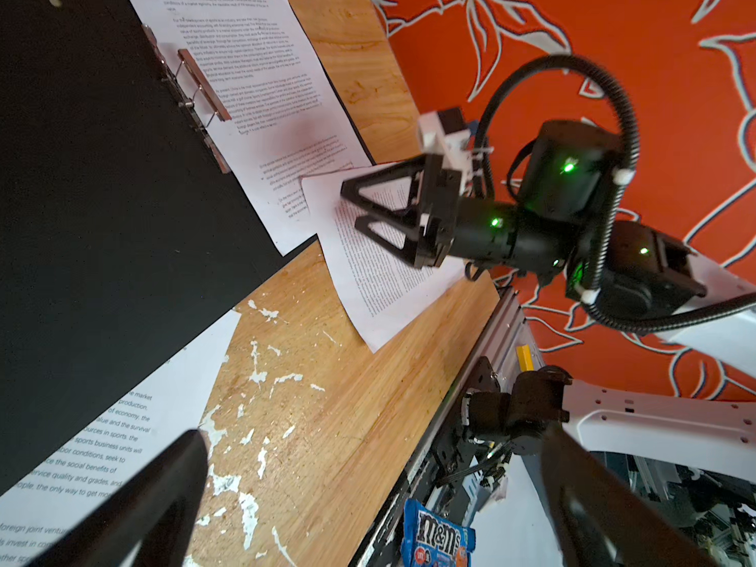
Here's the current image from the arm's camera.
[request] Figure out whether the metal clip at (202, 88) lies left or right of the hand. Reply in plain English.
[reply] To reach the metal clip at (202, 88), the hand has to go left.
[request] How far do you have to raise or lower the gripper, in its own frame, to point straight at the metal clip at (202, 88)? Reply in plain English.
[reply] Aligning the fingers with the metal clip at (202, 88), as seen in the wrist camera, takes a vertical move of 70 millimetres up.
[request] Would moving the gripper 150 millimetres in its pointing direction leave it still before the metal clip at (202, 88)? Reply YES or NO.
[reply] YES
